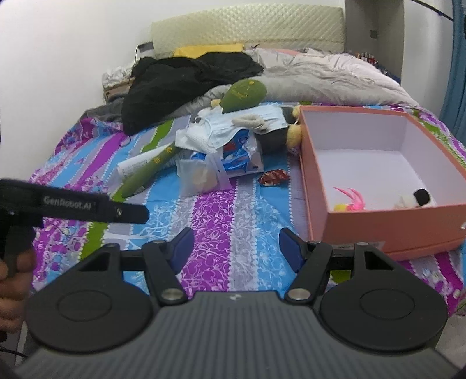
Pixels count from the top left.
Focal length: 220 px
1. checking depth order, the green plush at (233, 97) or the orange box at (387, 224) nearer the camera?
The orange box.
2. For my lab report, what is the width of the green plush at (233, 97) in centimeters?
11.8 centimeters.
